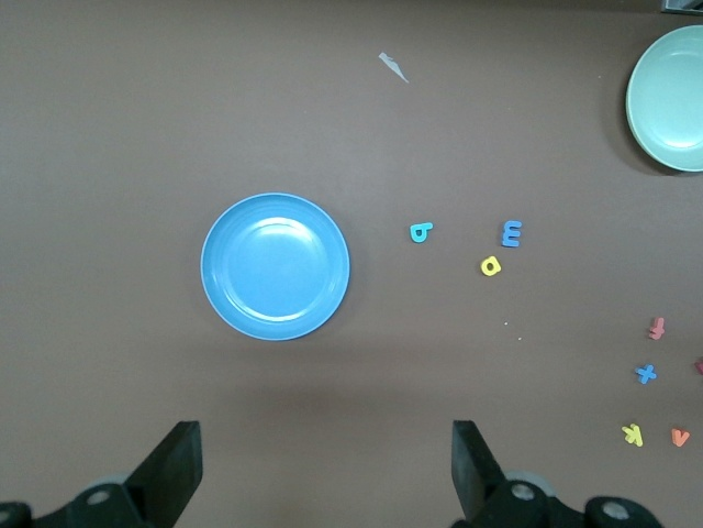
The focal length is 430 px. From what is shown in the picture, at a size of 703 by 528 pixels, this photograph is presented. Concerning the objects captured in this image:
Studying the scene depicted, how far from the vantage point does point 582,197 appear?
0.610 m

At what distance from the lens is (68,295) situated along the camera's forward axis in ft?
1.907

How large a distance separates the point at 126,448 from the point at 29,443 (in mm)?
133

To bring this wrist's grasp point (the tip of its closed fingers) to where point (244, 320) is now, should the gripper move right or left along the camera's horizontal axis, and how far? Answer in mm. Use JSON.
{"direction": "left", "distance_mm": 140}

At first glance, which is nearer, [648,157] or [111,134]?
[111,134]

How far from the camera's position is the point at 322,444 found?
61.4cm

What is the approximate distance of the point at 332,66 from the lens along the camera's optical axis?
57.8 centimetres

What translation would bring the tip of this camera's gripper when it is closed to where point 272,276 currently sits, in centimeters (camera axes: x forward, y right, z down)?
(42.2, -10.2, -5.1)

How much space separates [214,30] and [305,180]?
0.765 ft

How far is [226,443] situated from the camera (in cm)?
60.7

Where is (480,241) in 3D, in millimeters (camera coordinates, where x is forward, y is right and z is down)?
(607, 179, -39)

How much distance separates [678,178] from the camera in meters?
0.615

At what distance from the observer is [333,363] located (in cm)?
60.7

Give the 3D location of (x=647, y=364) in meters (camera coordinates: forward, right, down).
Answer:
(0.632, 0.439, 0.144)

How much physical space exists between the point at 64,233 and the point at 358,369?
44.6 cm

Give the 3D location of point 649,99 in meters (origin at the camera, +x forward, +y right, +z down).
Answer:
(0.594, 0.415, -0.238)

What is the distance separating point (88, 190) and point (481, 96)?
55.6 cm

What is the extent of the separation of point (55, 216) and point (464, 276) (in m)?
0.570

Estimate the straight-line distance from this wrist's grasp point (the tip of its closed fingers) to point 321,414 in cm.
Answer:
47.2

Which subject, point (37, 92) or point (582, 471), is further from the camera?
point (582, 471)

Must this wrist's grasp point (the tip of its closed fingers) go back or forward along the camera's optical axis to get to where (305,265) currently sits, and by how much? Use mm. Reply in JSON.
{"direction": "forward", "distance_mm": 423}

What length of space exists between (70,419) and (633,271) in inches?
32.91

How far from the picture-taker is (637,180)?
2.010 ft

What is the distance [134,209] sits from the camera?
1.897ft
